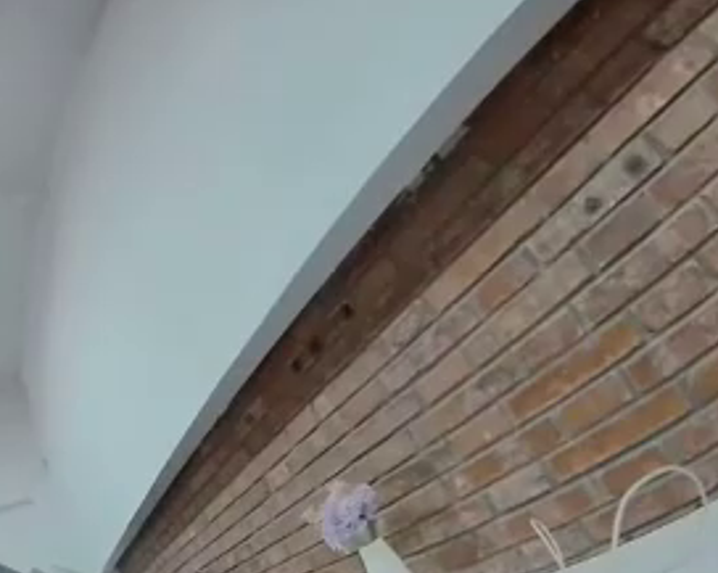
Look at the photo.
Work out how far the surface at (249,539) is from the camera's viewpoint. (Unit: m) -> 1.03 m from the camera.
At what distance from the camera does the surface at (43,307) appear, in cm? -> About 191 cm.
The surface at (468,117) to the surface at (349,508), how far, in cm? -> 72 cm
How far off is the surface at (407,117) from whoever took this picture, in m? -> Close to 0.61 m.
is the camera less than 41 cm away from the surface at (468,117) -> No
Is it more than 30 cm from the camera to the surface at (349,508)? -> Yes
